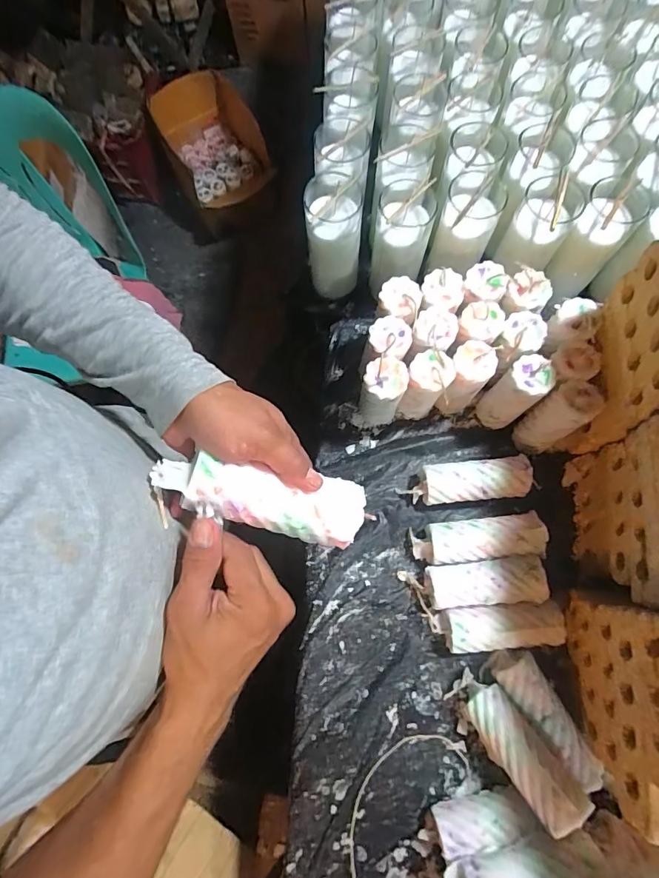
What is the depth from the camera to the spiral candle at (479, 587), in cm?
55.1
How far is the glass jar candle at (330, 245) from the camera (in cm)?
59.9
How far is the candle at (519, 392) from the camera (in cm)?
56.3
